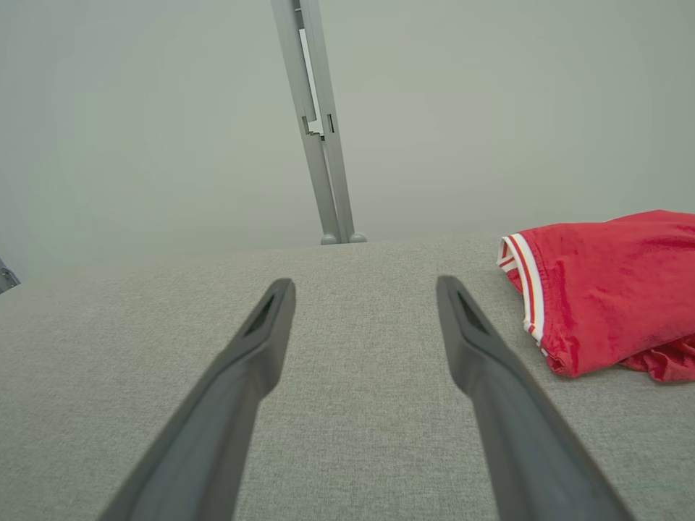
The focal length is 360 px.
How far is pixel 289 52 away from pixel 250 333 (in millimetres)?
703

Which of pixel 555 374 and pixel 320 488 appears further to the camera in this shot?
pixel 555 374

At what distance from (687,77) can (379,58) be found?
533 mm

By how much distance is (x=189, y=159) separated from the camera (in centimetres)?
79.6

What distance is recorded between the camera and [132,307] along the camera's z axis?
43.6 centimetres

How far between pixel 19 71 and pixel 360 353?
97.0cm

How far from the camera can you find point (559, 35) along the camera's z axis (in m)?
0.576

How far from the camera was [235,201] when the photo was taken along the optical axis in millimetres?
835

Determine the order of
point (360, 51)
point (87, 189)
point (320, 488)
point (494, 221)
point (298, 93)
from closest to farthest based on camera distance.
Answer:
1. point (320, 488)
2. point (360, 51)
3. point (298, 93)
4. point (494, 221)
5. point (87, 189)

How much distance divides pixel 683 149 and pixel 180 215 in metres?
1.071

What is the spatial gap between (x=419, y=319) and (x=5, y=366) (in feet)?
1.465

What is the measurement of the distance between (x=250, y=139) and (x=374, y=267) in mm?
477

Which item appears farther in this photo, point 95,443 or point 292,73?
point 292,73

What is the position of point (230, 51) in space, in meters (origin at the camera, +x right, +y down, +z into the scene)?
(-0.222, -0.398, 0.670)

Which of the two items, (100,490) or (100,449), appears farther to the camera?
(100,449)

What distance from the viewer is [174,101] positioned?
28.88 inches

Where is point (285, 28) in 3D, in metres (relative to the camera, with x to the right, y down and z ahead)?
(-0.112, -0.420, 0.637)

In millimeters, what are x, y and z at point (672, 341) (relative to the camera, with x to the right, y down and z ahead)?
(236, 59, 248)

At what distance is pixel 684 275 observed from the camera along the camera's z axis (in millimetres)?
256

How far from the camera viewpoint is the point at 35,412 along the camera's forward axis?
0.313m

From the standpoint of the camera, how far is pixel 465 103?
649 millimetres

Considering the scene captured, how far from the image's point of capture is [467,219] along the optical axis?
768mm

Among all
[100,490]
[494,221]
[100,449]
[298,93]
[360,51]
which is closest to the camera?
[100,490]
